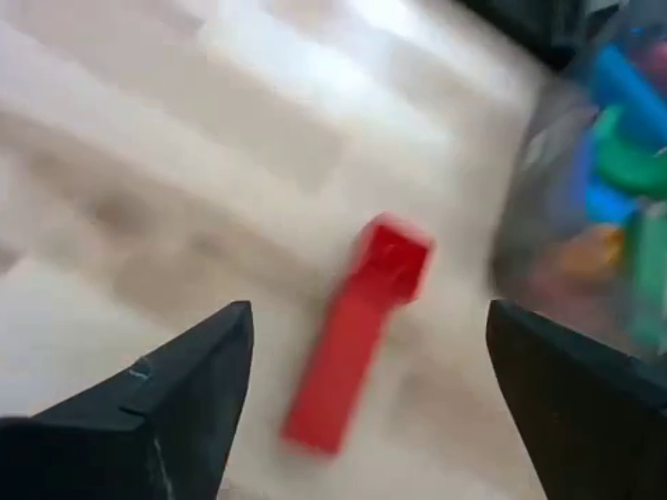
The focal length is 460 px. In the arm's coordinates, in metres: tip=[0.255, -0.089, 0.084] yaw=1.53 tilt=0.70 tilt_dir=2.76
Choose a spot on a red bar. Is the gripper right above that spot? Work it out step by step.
Red bar: at (355, 334)
Spot straight below the gripper: (297, 351)
Offset right in the picture ≈ 0.024 m
Offset up in the picture ≈ 0.008 m
Picture right, in the arm's axes = (cos(yaw), sin(yaw)) = (cos(1.53), sin(1.53)) = (0.041, 0.999)
Picture up, in the arm's axes = (-sin(yaw), cos(yaw)) = (-0.999, 0.041)
Move = offset right × picture right + offset up × picture up = 0.024 × (0.041, 0.999) + 0.008 × (-0.999, 0.041) = (-0.007, 0.024) m
New position = tip + move = (0.255, -0.089) + (-0.007, 0.024) = (0.248, -0.065) m
Distance to move = √((-0.007)² + 0.024²) = 0.025 m
Lined up (within 0.02 m)? 0.025 ≥ 0.02, so no
